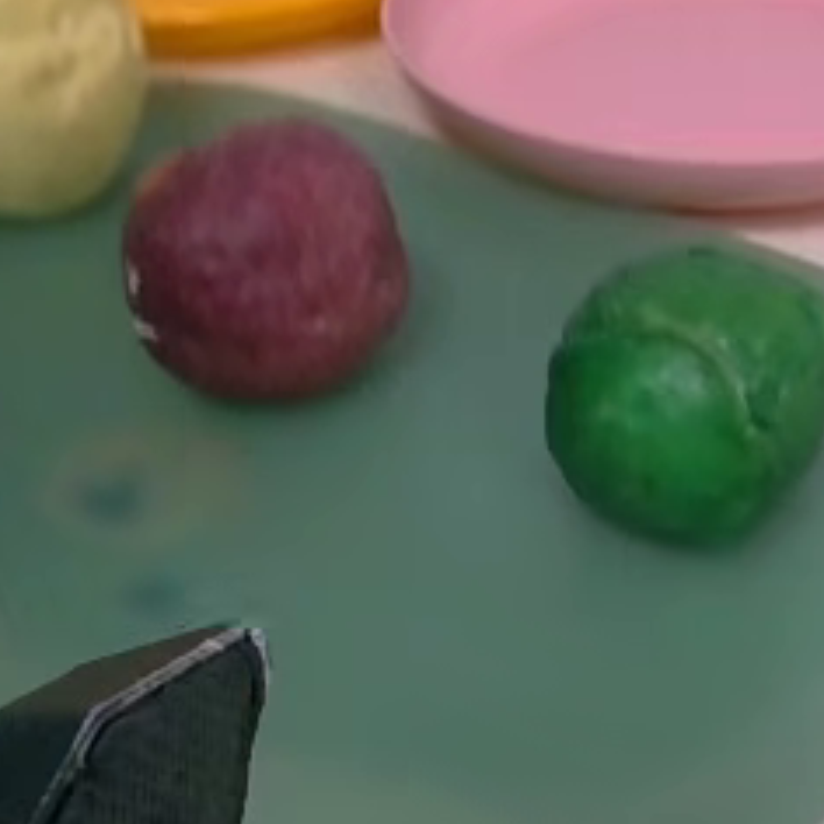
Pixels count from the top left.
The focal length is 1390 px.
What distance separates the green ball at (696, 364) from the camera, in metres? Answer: 0.236 m
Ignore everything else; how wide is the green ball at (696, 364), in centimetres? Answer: 4.9 cm
